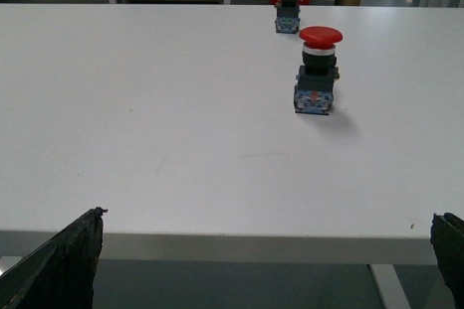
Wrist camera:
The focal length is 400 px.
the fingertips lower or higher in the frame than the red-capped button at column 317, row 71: lower
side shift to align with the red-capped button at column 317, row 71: right: 68 mm
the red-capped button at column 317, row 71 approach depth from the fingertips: 254 mm
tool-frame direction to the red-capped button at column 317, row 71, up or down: down
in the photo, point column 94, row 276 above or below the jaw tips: below
